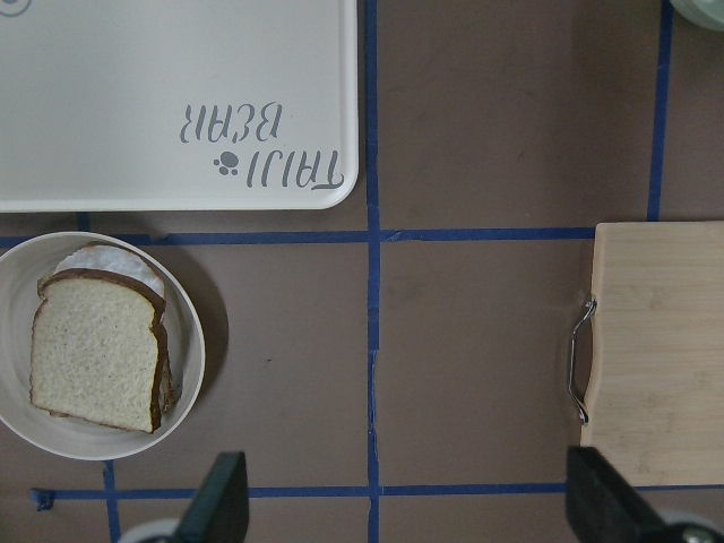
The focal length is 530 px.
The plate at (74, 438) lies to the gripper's left.
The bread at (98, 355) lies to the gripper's left.
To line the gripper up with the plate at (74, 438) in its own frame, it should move 27 centimetres left and 12 centimetres down.
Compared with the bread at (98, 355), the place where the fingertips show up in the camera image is lower.
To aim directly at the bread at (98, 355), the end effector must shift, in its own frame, down.
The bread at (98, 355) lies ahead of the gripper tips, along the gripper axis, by 26 centimetres.
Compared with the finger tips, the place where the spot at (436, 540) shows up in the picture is lower.
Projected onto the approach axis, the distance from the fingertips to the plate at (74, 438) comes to 29 centimetres.
